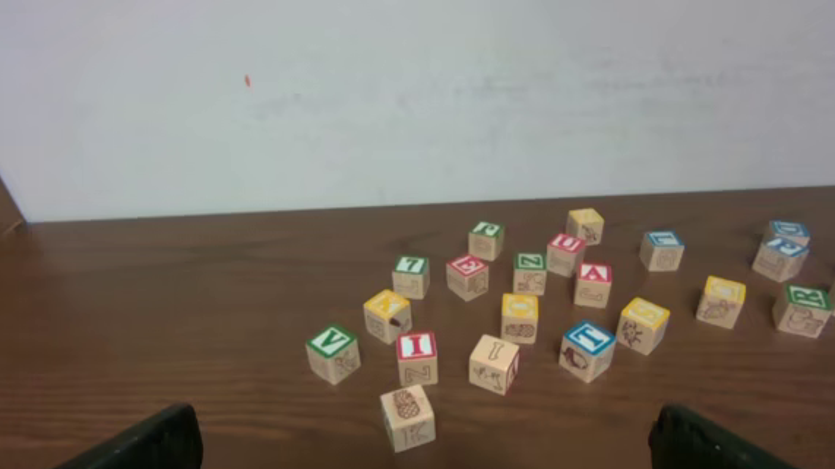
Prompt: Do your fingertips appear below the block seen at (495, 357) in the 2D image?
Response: Yes.

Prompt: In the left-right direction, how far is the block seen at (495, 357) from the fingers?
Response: 2.2in to the right.

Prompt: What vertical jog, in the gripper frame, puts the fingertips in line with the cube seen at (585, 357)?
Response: 5.9in down.

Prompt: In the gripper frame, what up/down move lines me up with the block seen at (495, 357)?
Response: 5.8in down.

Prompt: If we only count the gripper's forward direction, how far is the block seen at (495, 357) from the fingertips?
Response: Approx. 8.6in.

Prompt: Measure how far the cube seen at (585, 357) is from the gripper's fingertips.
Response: Approx. 11.6in.

